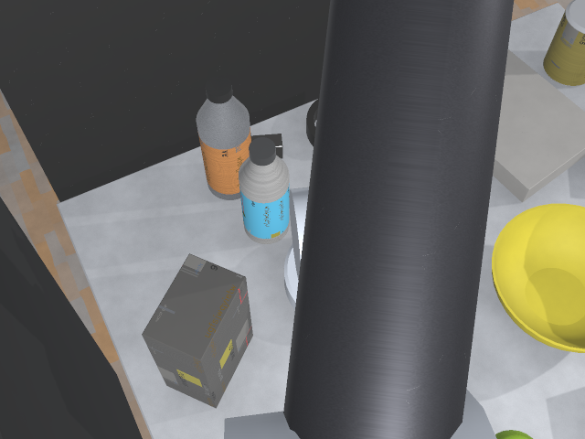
> Does the spot at (495, 331) fall at a range of less than 150 centimetres from the camera? Return JSON.
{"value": true}
> Between the box seen at (201, 329) and the bottle seen at (264, 193), how far is it in cm? Return JSON.
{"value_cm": 19.6}
> Straight-line distance, the spot at (63, 270) to the spot at (212, 381) in cm? Return JSON.
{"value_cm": 99.1}
> The bottle seen at (264, 193) or the box seen at (201, 329): which one is nearer the camera? Return JSON.
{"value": "box"}
> Compared to the spot at (521, 349), how much farther from the lens is the spot at (562, 28) in cm? Return JSON.
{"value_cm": 14.4}
> what is the distance from camera to the spot at (63, 270) minus the distance to the spot at (277, 157)
[cm] Return JSON.
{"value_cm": 82.0}
